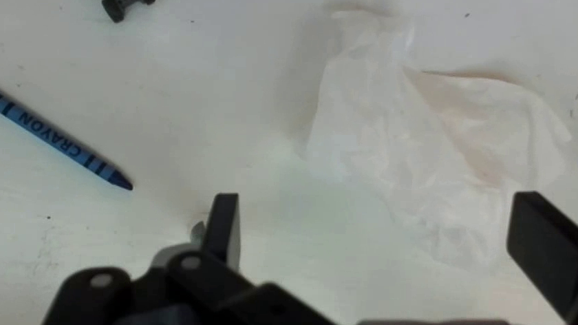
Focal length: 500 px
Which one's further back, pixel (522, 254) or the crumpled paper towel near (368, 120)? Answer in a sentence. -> Between pixel (522, 254) and the crumpled paper towel near (368, 120), the object deeper in the scene is the crumpled paper towel near (368, 120).
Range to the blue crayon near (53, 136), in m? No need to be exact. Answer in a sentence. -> From where the picture was taken, the blue crayon near (53, 136) is about 0.25 m away.
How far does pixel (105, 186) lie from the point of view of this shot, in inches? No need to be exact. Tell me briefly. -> Pixel (105, 186) sits 11 in from the camera.
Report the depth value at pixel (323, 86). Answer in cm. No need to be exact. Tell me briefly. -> In camera coordinates, pixel (323, 86) has a depth of 26 cm.
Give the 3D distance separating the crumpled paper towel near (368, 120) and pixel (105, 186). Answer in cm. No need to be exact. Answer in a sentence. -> The straight-line distance between the crumpled paper towel near (368, 120) and pixel (105, 186) is 14 cm.
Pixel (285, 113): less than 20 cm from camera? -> No
